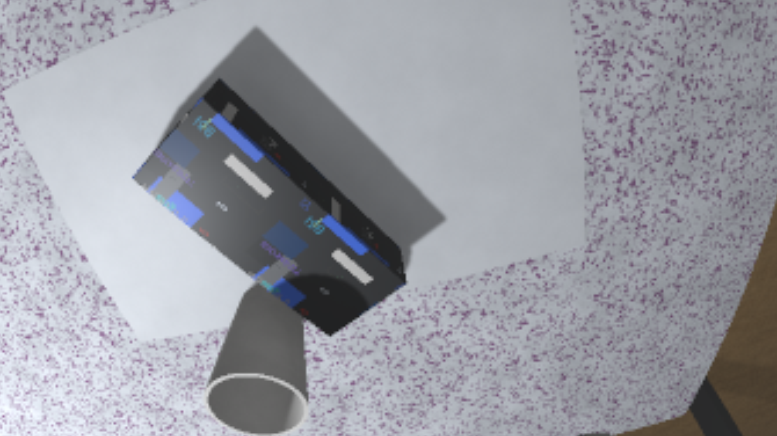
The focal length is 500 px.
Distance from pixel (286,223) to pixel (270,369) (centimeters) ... 12.3
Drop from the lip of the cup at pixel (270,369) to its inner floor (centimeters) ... 13.5
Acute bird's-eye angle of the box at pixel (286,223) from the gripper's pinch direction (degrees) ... 47
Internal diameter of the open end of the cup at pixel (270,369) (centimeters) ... 8.6
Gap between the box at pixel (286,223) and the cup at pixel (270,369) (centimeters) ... 1.6
